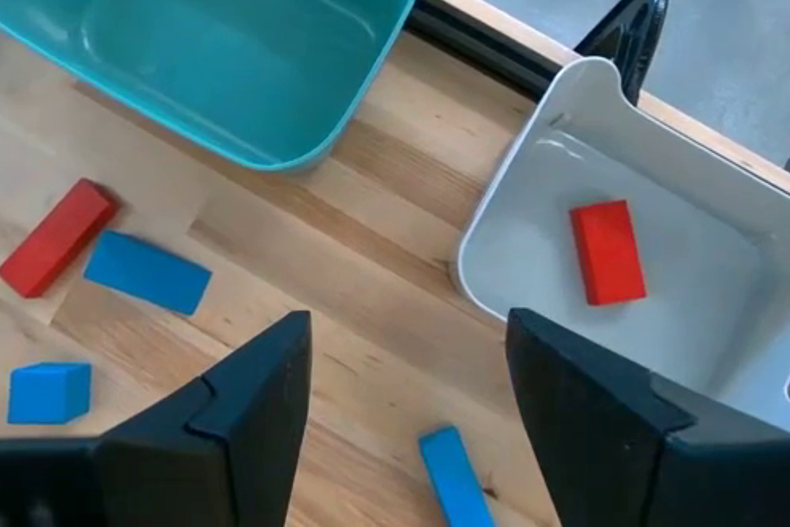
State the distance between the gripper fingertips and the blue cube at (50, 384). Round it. approx. 0.26 m
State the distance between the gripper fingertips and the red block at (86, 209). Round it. approx. 0.27 m
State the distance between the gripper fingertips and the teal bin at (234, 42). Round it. approx. 0.28 m
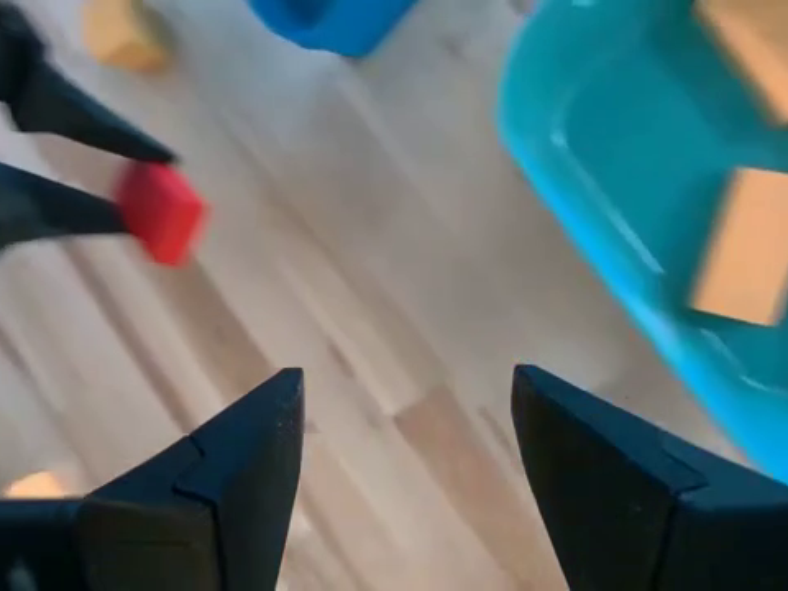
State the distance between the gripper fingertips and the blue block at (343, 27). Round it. approx. 0.19 m
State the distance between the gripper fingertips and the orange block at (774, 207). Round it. approx. 0.19 m
